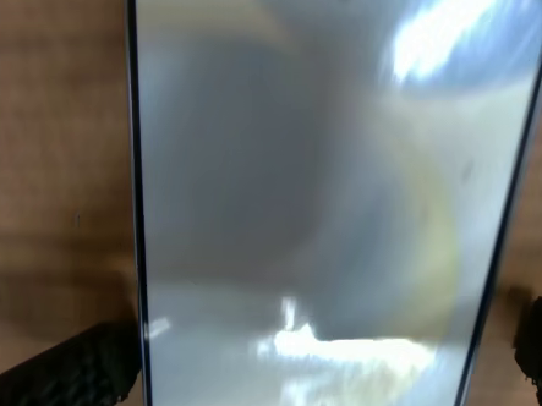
- I want to know how far the spot at pixel (192, 242) is from the camera. Use inches.
- about 3.3 in
- I want to know how far the spot at pixel (388, 358) is from the camera. Use inches.
- about 3.4 in
- I want to know how far the spot at pixel (492, 102) is from the camera. Use inches.
- about 2.7 in
- I want to know how far the spot at pixel (343, 221) is from the camera. Use inches.
- about 3.1 in
- I want to know how far the spot at pixel (318, 207) is from the camera. Use inches.
- about 3.0 in
- I want to know how far the spot at pixel (93, 175) is from the camera. Use inches.
- about 3.5 in
